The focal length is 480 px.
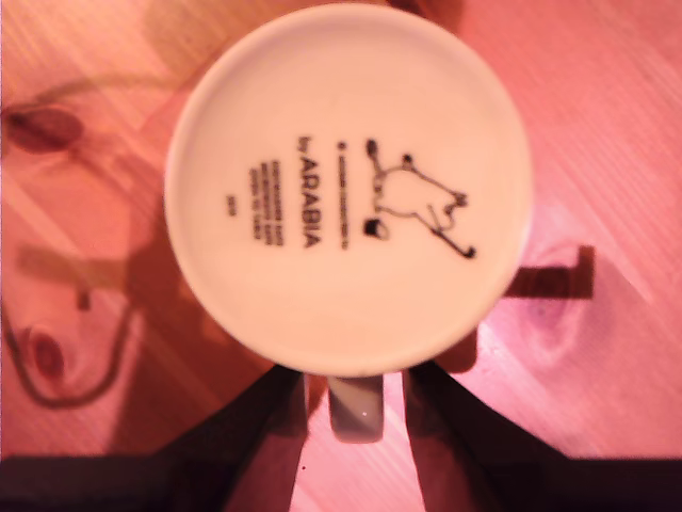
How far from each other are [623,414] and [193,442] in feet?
0.514

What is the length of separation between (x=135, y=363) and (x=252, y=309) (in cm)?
11.5

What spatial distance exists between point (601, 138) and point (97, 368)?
199 millimetres

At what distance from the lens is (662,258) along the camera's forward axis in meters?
0.167

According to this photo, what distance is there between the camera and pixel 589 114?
0.537 feet

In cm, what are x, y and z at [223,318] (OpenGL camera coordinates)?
(-2.3, -1.2, -9.0)

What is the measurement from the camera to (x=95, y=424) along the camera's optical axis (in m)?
0.186

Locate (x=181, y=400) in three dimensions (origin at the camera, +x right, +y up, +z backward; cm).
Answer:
(-6.2, -5.5, -18.3)

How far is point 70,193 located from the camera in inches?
6.96

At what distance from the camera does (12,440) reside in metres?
0.189

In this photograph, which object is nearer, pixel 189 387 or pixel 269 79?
pixel 269 79

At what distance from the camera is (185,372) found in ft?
0.597

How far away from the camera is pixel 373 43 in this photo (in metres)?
0.086

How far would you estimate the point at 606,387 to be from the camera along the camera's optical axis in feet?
0.569

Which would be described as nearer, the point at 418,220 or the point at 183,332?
the point at 418,220

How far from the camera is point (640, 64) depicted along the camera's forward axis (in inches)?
6.33

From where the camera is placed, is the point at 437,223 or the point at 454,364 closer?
the point at 437,223

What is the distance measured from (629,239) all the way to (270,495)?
144 mm

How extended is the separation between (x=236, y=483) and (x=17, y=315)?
0.504 feet

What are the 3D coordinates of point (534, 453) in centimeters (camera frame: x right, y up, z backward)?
(3.0, -3.2, -7.9)

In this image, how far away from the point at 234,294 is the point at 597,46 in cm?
14.7
